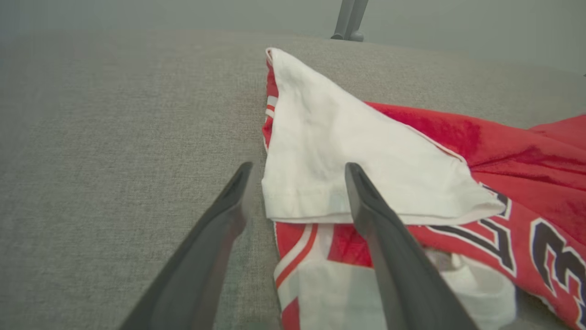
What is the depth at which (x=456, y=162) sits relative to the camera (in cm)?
13.6

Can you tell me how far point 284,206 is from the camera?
129mm

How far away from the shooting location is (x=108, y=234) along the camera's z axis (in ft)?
0.425

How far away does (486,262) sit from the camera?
3.95 inches

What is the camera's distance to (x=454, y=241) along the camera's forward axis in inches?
4.15

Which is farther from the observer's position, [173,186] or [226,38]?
[226,38]

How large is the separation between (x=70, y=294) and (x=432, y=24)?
833 millimetres

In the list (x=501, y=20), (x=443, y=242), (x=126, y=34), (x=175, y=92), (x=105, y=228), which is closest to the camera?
(x=443, y=242)

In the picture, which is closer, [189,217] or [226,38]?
[189,217]

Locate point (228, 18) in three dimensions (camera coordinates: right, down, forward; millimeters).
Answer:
(-159, -343, 543)

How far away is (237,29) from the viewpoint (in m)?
0.565

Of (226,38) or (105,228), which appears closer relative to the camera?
(105,228)

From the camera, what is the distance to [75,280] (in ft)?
0.378

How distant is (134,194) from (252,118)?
0.332 ft

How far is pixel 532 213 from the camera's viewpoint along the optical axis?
13.0cm

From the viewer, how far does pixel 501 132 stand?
6.52 inches

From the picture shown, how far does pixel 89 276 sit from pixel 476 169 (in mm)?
258

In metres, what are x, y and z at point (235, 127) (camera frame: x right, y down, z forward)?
(-0.047, -0.025, 0.184)

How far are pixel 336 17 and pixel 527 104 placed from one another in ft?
1.489

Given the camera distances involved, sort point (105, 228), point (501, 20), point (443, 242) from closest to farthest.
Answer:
point (443, 242) < point (105, 228) < point (501, 20)

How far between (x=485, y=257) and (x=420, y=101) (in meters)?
0.178

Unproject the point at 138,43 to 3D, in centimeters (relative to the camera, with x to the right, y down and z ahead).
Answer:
(-17.3, -12.9, 24.6)

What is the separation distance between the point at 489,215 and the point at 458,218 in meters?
0.021
